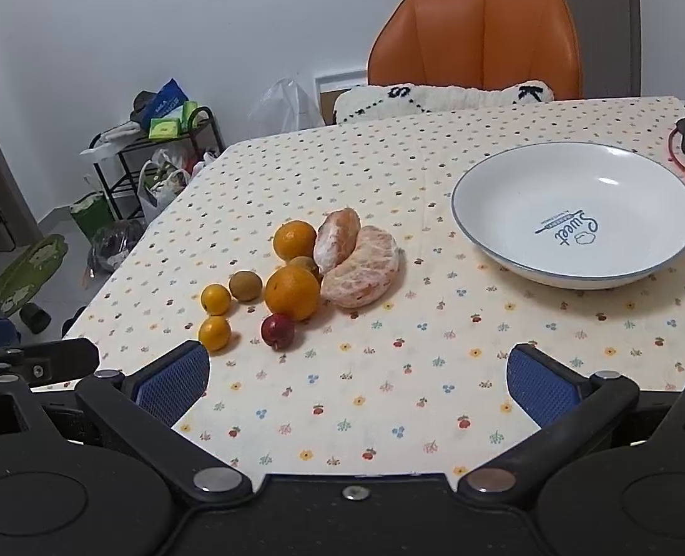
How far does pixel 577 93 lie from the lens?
2.343 ft

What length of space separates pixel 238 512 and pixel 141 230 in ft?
6.88

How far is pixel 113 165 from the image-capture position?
2.16 meters

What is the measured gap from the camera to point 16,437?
0.06 metres

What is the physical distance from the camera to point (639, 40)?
1.43 m

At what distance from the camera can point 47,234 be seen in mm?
2487

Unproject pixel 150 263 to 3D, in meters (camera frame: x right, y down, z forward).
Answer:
(-0.210, -0.013, 0.481)

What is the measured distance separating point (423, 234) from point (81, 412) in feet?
1.19

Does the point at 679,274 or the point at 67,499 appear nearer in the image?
the point at 67,499

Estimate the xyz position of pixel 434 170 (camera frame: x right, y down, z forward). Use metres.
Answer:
(0.103, -0.119, 0.505)

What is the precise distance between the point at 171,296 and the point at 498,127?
0.45 meters

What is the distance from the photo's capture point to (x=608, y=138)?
478mm

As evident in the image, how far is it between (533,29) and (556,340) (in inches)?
29.25

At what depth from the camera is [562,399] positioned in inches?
3.87

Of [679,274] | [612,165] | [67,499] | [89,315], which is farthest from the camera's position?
[89,315]

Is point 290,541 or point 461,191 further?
point 461,191

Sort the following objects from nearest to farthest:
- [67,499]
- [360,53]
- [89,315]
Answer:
[67,499], [89,315], [360,53]

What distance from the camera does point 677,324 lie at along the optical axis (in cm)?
26.0

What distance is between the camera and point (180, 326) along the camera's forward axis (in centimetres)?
38.4

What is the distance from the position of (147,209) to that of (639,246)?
1.90 meters

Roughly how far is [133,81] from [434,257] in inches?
84.25

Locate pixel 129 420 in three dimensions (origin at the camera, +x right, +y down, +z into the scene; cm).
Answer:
(-3.7, 2.5, 7.3)

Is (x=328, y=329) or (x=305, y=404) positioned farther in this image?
(x=328, y=329)
